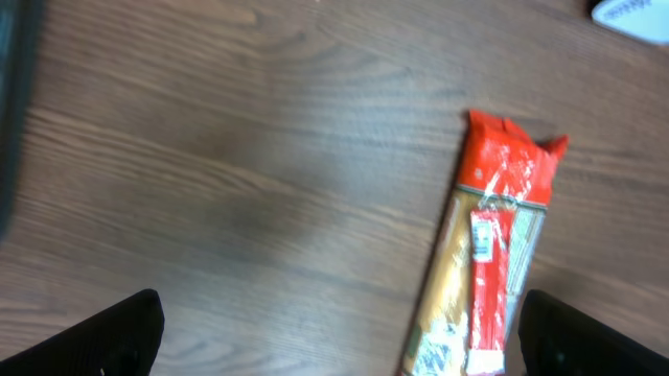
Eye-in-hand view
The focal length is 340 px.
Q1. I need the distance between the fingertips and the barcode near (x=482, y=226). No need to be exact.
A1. Estimated at 22 centimetres.

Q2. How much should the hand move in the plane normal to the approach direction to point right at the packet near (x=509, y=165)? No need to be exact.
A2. Move the gripper 14 centimetres right and 3 centimetres down.

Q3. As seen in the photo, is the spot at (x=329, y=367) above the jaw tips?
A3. No.

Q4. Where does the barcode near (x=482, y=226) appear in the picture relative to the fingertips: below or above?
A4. In the picture, the barcode near (x=482, y=226) is above the fingertips.

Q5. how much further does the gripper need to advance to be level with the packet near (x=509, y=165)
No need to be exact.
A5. Something like 19 centimetres.

